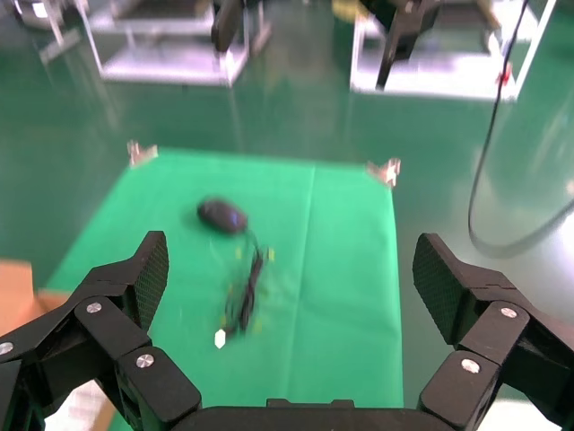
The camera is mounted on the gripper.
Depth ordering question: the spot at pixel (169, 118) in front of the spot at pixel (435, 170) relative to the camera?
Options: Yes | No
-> No
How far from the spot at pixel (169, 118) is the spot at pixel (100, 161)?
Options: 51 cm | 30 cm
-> 51 cm
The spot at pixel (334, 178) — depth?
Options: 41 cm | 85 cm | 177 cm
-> 85 cm
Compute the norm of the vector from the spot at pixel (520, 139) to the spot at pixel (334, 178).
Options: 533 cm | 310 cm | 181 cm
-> 181 cm
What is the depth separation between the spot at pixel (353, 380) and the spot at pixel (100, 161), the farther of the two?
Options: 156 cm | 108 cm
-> 156 cm
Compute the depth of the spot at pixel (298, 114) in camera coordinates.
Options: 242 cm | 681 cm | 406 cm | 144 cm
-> 242 cm
